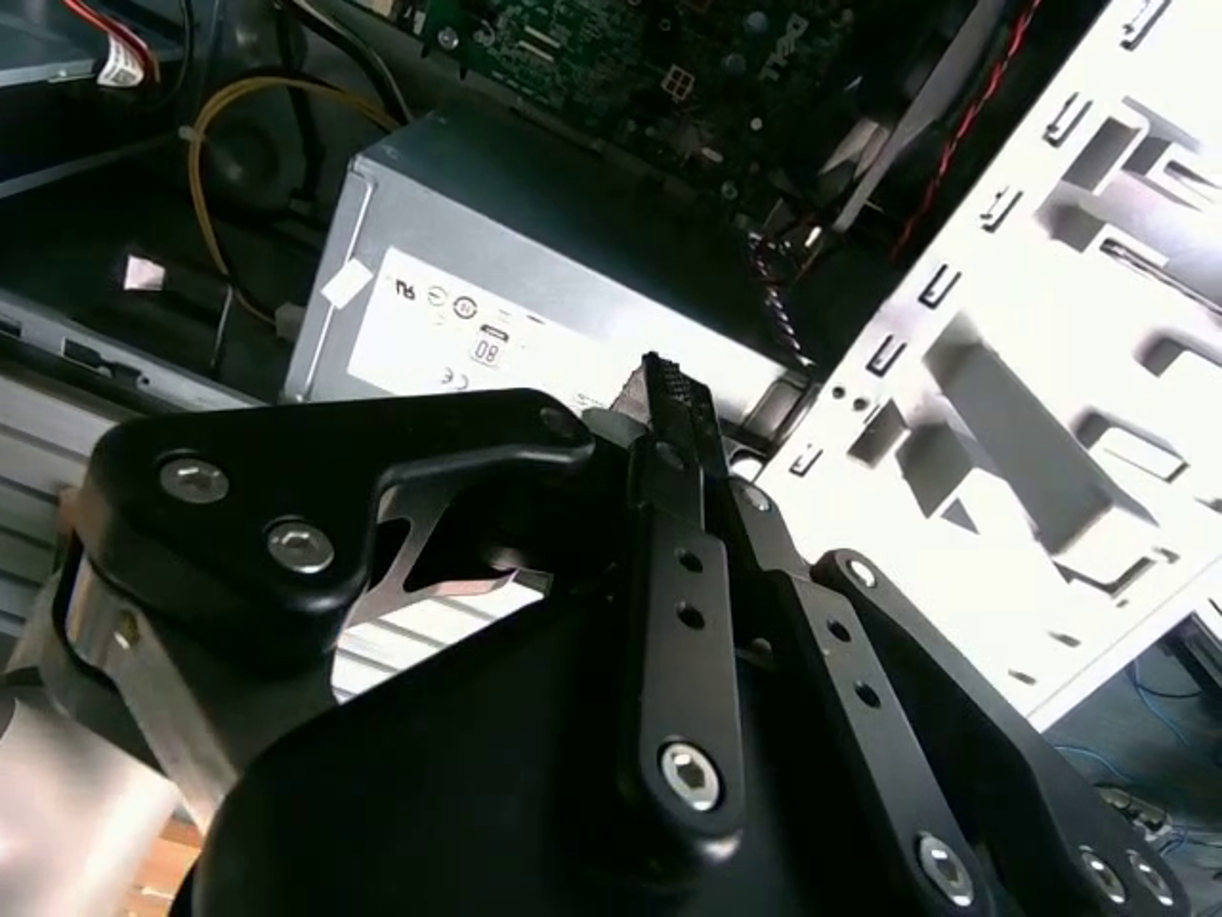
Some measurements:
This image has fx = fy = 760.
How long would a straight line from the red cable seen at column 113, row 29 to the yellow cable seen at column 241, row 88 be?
around 4.1cm
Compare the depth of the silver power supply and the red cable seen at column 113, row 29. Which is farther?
the red cable
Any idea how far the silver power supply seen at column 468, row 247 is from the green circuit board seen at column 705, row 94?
around 15.9cm
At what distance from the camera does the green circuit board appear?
around 30.9cm
